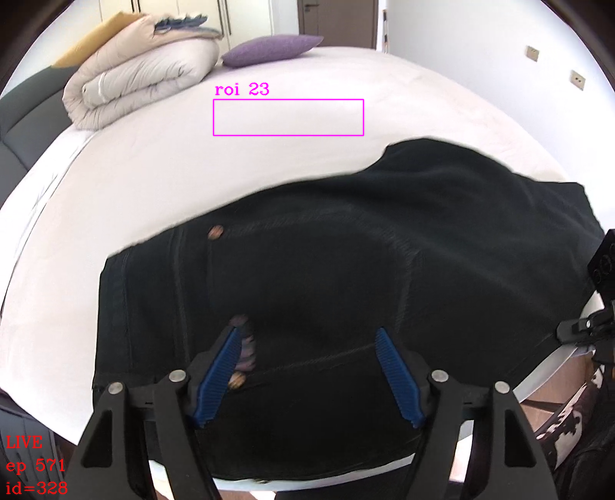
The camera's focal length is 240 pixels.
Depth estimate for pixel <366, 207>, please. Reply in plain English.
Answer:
Estimated at 7.5 inches.
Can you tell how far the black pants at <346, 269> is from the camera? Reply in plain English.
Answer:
The black pants at <346, 269> sits about 6.5 inches away.
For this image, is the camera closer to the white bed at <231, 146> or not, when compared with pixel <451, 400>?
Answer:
No.
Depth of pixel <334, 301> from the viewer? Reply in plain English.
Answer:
That's 6.1 inches.
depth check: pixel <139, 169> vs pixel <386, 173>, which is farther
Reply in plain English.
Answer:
It would be pixel <139, 169>.
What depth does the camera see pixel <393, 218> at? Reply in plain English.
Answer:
7.1 inches.
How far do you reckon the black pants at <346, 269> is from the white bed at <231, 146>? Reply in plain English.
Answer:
roughly 11.2 inches
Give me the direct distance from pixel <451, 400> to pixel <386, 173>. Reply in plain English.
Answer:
Roughly 7.7 inches.
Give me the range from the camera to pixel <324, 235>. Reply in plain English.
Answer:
Depth: 7.0 inches.
